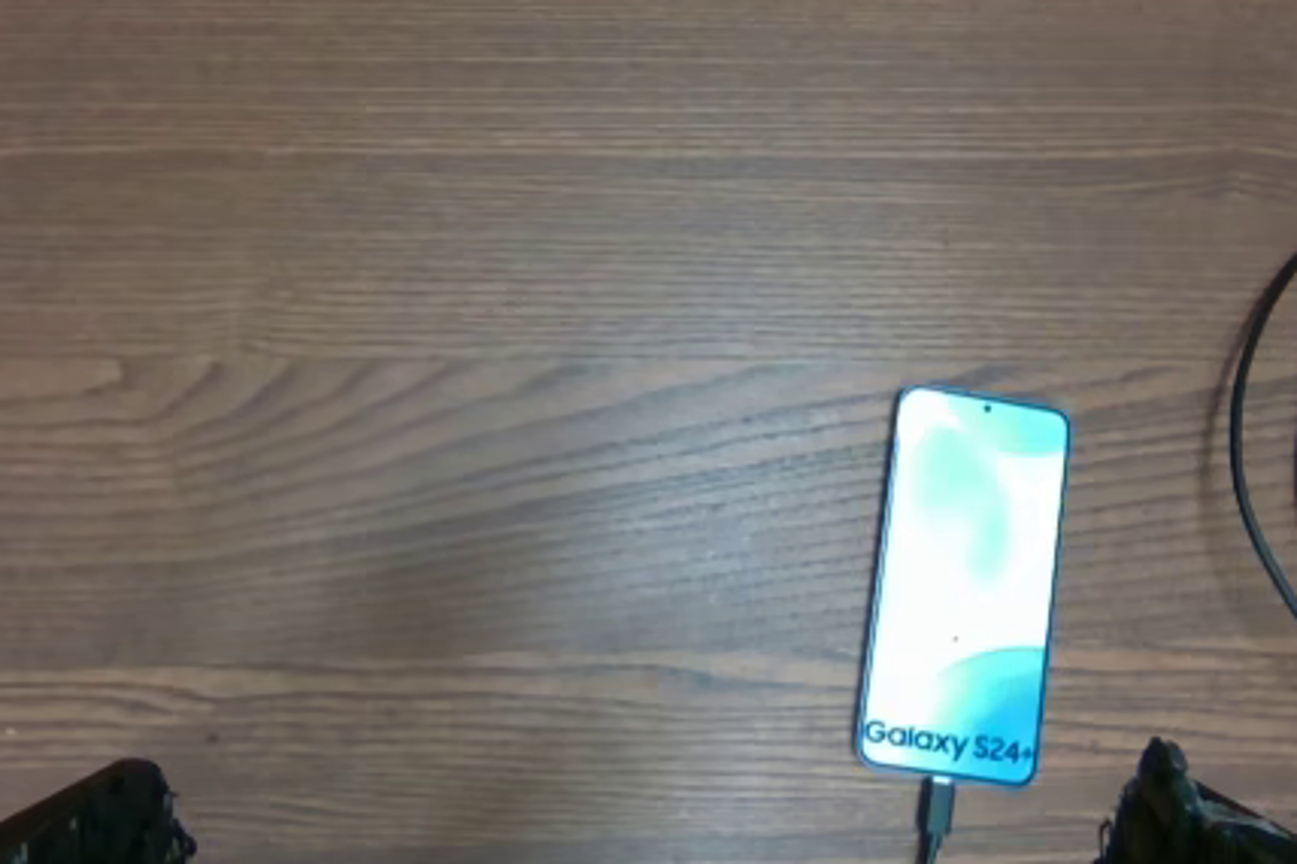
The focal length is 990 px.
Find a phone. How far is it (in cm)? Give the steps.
Pixel: (977, 471)
Opposite edges: (944, 774), (984, 395)
Span in pixels = √((984 - 944)² + (774 - 395)²) = 381 px
Actual span ≈ 15.8 cm
Distance = focal length × actual span / span in pixels = 990 × 15.8 / 381 = 41.1 cm
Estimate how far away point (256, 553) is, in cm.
38.9
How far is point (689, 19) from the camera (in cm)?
43.5
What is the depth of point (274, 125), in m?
0.412
